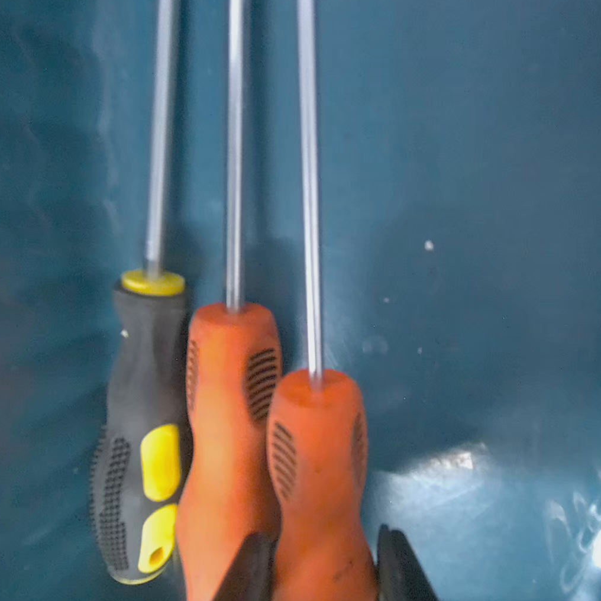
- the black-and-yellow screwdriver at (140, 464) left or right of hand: left
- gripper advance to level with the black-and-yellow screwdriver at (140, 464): 11 mm
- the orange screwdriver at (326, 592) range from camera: 72 mm
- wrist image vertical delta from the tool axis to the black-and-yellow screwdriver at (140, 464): 11 mm up
